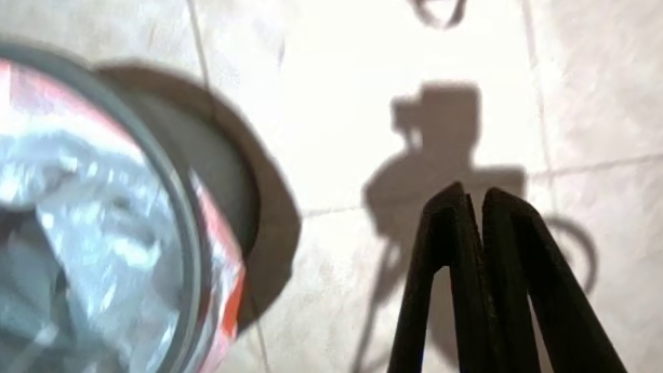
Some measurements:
Q1. Compared with point (316, 304), is point (115, 142) farther from the camera? True or false?
A1. false

Q2. Compute the depth of point (360, 243) in camera coordinates. Round it.
A2. approximately 68 cm

Q3. Tell me whether point (358, 363) is closer to the camera than point (140, 307). True or false?
A3. false

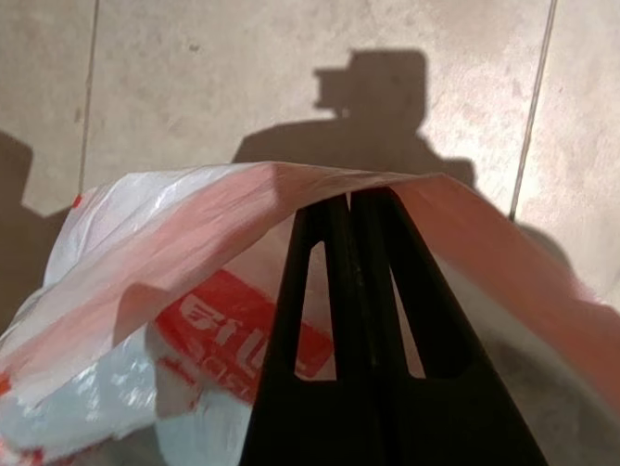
Q4. Compute the depth of point (36, 155) in camera coordinates. Round it.
A4. approximately 45 cm

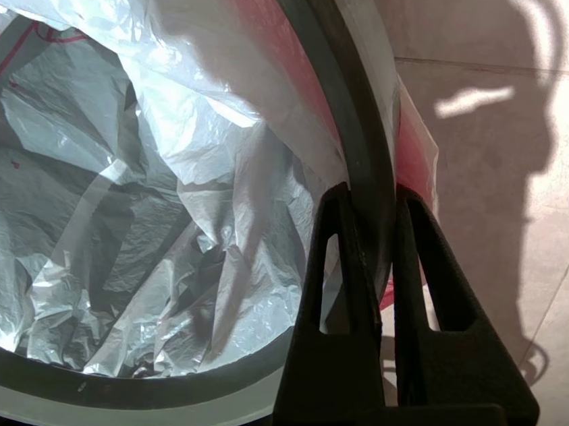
Q5. Compute the depth of point (26, 225) in camera coordinates. Round it.
A5. approximately 23 cm

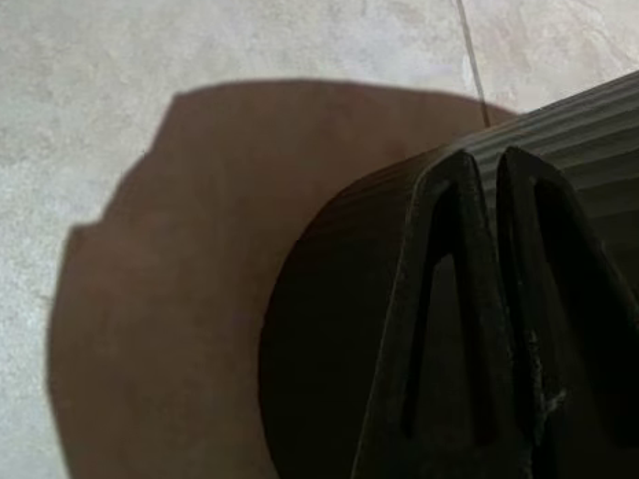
Q6. Compute the depth of point (6, 126) in camera coordinates. Round it.
A6. approximately 34 cm

